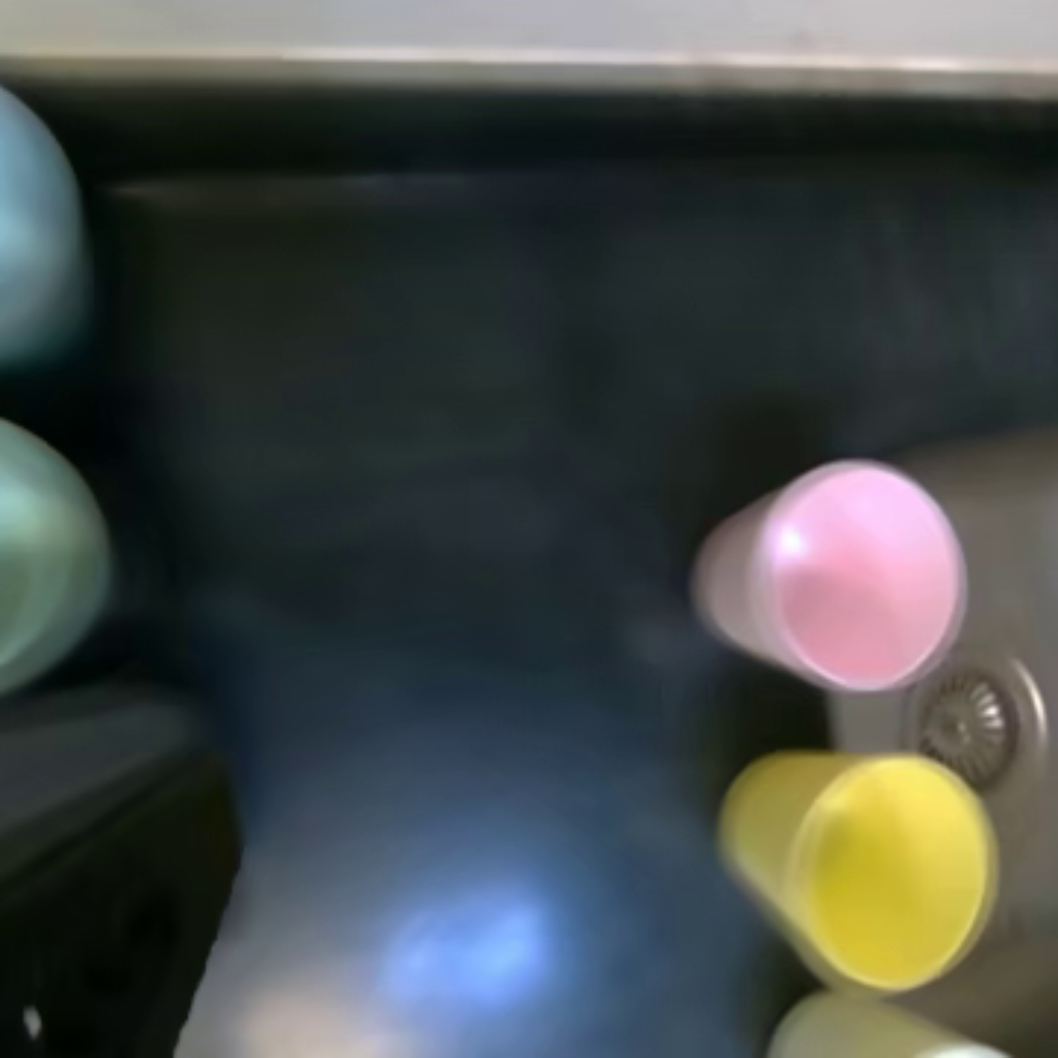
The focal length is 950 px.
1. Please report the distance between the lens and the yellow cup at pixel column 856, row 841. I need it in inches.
14.4 inches
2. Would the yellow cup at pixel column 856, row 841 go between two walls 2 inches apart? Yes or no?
no
